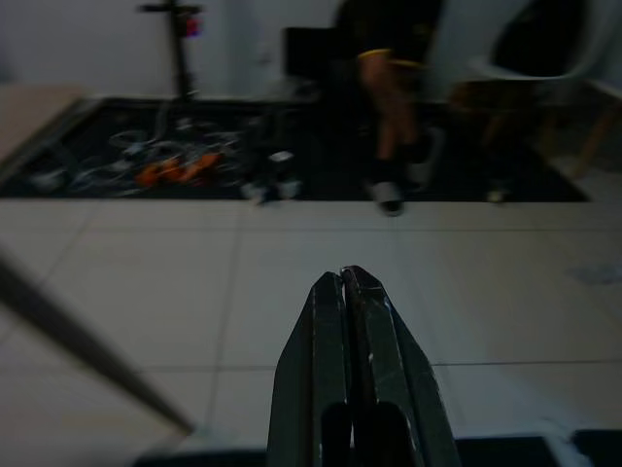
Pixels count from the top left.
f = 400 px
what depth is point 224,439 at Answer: About 85.5 centimetres.
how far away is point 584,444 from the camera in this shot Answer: I'd estimate 87.0 centimetres.
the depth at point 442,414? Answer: Around 6.9 centimetres.
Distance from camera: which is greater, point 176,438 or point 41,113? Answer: It's point 176,438.
